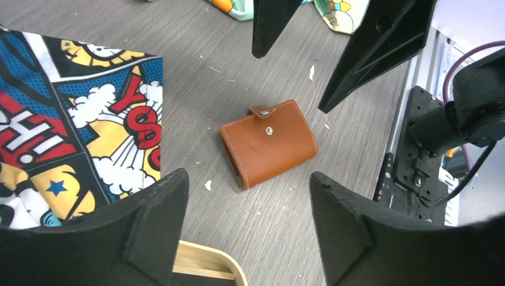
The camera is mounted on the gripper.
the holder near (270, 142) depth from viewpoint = 0.288 metres
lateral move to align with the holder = Right: 0.023 metres
